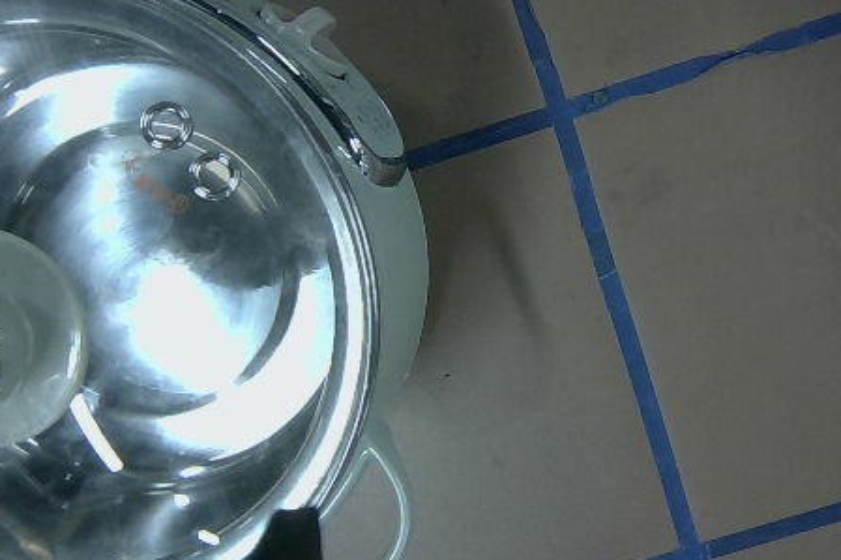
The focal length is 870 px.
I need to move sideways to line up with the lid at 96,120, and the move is 192 mm to the left.
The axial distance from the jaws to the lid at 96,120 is 221 mm.
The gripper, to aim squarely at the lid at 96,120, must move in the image up.
